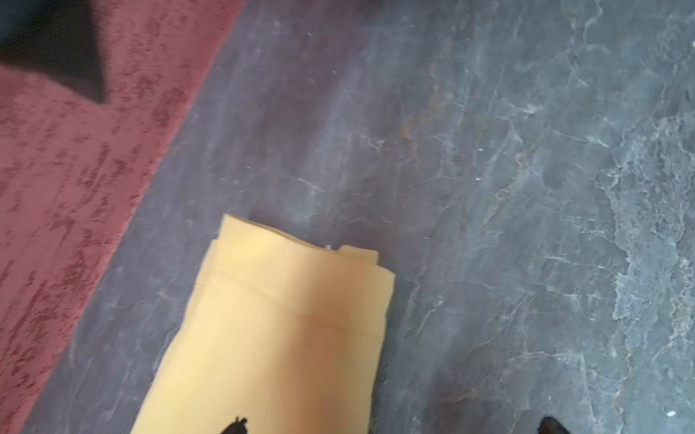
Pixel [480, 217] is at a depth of 18.9 centimeters.
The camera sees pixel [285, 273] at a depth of 22.5 centimeters.
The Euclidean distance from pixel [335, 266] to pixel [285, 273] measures 4.3 centimeters.
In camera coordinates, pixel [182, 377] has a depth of 24.8 centimeters.
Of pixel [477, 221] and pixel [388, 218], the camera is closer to pixel [477, 221].
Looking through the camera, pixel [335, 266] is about 19.9 centimeters away.
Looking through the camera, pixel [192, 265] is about 33.0 centimeters away.
